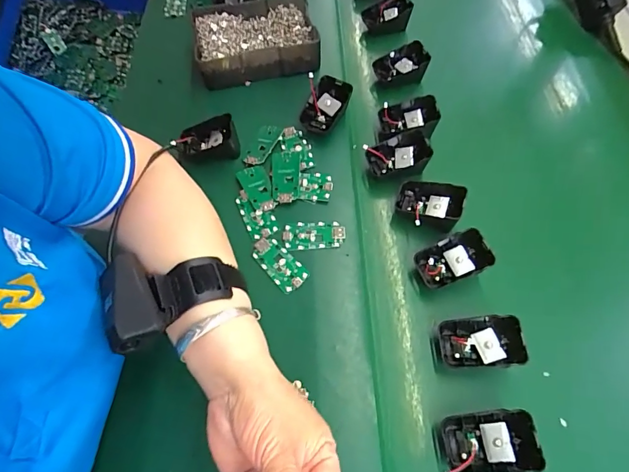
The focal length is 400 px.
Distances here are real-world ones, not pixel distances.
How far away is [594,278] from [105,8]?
1069 millimetres

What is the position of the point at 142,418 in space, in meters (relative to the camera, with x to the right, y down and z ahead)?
(-0.145, 0.154, 0.338)

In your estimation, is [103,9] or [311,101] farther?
[103,9]

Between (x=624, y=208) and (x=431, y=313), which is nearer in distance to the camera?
(x=431, y=313)

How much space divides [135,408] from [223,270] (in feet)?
0.494

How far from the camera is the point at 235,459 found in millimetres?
256

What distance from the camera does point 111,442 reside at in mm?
329

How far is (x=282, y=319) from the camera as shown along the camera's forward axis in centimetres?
38.1

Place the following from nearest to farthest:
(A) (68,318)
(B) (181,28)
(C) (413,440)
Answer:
(A) (68,318), (C) (413,440), (B) (181,28)

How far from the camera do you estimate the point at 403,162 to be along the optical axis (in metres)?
0.465

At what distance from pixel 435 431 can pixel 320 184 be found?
0.267 meters

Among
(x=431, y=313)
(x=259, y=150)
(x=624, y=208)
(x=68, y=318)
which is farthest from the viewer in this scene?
(x=624, y=208)

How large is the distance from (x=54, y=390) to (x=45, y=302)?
0.058 metres

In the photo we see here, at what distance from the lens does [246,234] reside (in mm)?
430

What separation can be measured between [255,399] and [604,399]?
1.032ft

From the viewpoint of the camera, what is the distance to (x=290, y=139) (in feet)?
1.589

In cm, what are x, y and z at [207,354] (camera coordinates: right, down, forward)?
(-7.2, 8.0, 27.0)

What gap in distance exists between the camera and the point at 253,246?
41.9cm

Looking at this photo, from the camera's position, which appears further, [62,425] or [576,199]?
[576,199]

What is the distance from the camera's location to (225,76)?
521mm

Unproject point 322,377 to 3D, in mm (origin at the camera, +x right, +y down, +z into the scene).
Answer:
(7, 125, 353)

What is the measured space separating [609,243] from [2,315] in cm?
78.7

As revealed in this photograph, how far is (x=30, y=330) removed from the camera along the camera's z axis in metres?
0.235
